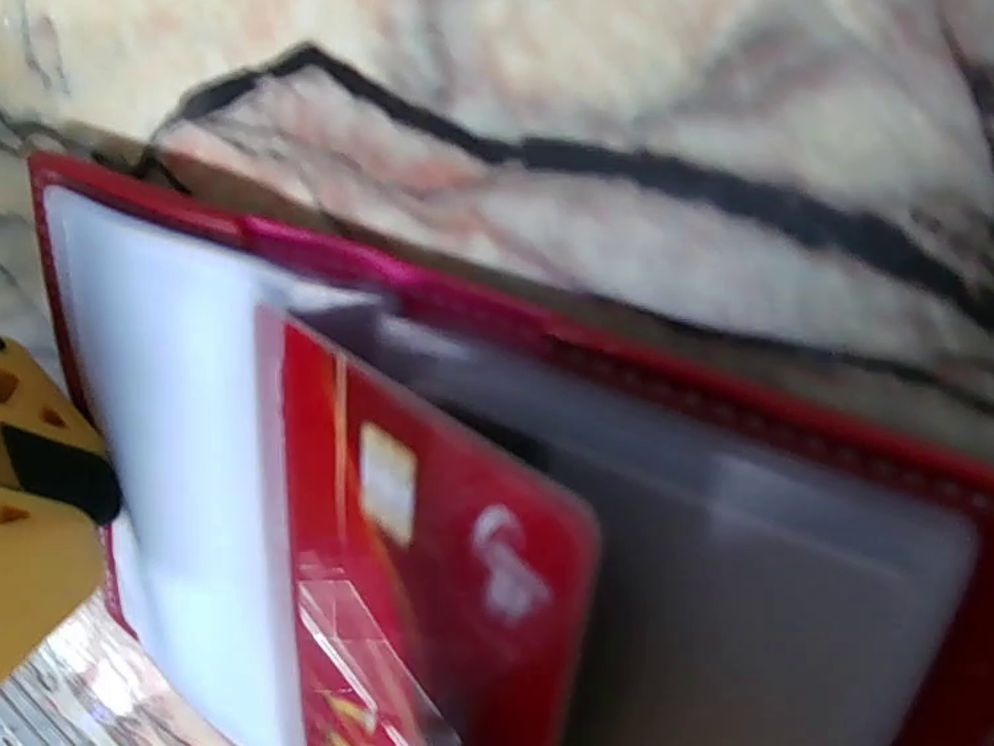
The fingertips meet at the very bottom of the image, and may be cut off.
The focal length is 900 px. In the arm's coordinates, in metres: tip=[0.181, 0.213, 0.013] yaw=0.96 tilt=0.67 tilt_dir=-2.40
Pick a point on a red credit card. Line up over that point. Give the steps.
Red credit card: at (441, 567)
Going straight down, the gripper lands at: (489, 730)
Offset right in the picture ≈ -0.003 m
Offset up in the picture ≈ 0.025 m
Picture right, in the arm's axes = (cos(yaw), sin(yaw)) = (cos(0.96), sin(0.96)) = (0.574, 0.819)
Picture up, in the arm's axes = (-sin(yaw), cos(yaw)) = (-0.819, 0.574)
Move = offset right × picture right + offset up × picture up = -0.003 × (0.574, 0.819) + 0.025 × (-0.819, 0.574) = (-0.022, 0.012) m
Goal = tip + move = (0.181, 0.213) + (-0.022, 0.012) = (0.159, 0.225) m
Length of the move = √((-0.022)² + 0.012²) = 0.025 m
Already lined up (within 0.02 m)? 0.025 ≥ 0.02, so no
